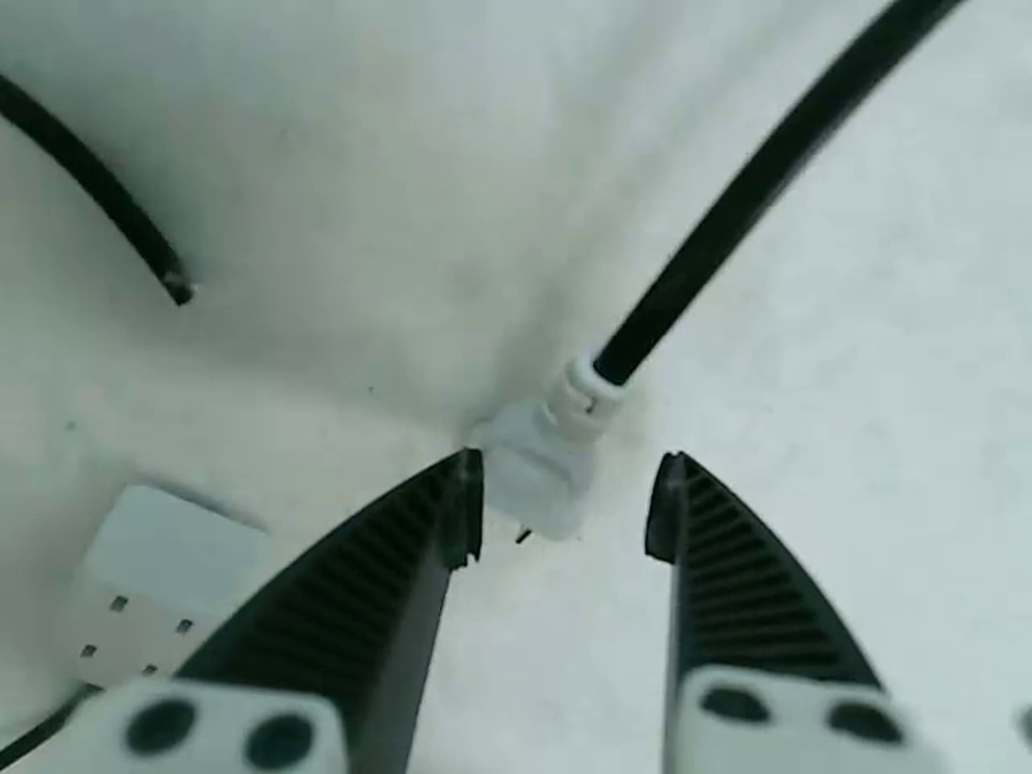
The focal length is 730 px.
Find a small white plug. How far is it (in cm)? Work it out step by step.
Position in the image: (539, 442)
Edges: (491, 420), (594, 455)
Span in the image = √((594 − 491)² + (455 − 420)²) = 109 px
Actual span ≈ 2.0 cm
Depth = focal length × actual span / span in the image = 730 × 2.0 / 109 = 13.4 cm
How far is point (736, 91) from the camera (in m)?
0.092
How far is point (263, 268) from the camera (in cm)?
10.9
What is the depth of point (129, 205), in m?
0.101
